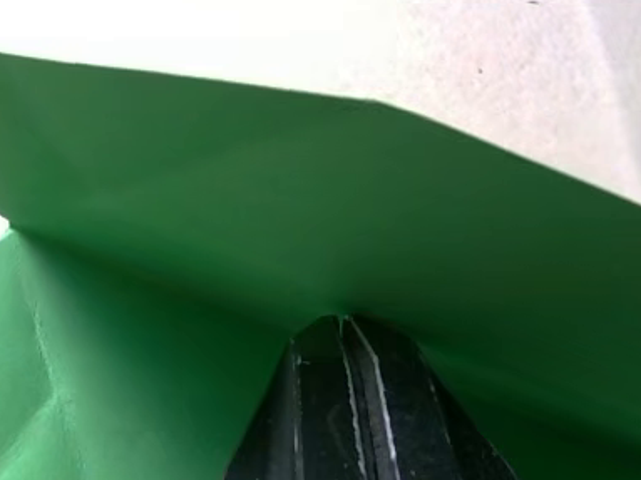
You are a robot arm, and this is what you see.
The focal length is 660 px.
So which is further, the surface at (245, 122) or the surface at (15, 261)? Reply in plain English. -> The surface at (15, 261) is more distant.
Please tell me the depth of the surface at (89, 335) as seen from the camera. Reply in plain English. -> That's 11.1 cm.
Need depth of the surface at (62, 459) from the camera. Reply in plain English. -> About 9.6 cm from the camera.
